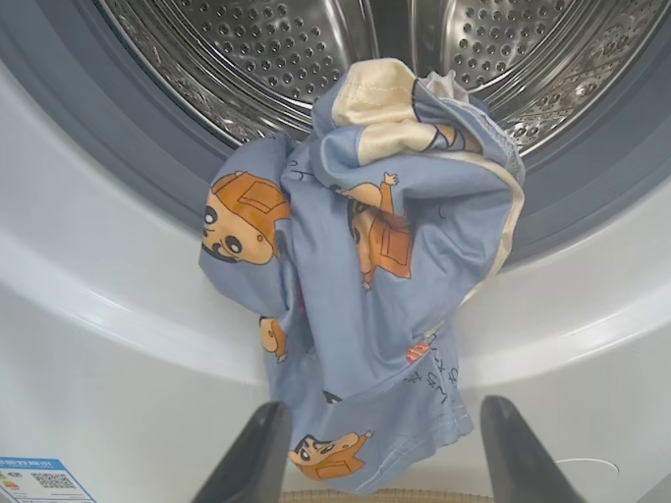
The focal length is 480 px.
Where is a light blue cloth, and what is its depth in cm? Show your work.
Pixel: (363, 216)
Opposite edges: (260, 326), (521, 204)
Size in the image = sqrt((521 - 260)^2 + (326 - 204)^2) = 288 px
True size ≈ 13.6 cm
Distance = focal length * true size / size in the image = 480 * 13.6 / 288 = 22.7 cm
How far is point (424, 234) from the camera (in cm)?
22.9
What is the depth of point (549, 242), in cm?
24.9
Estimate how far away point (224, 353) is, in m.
0.285
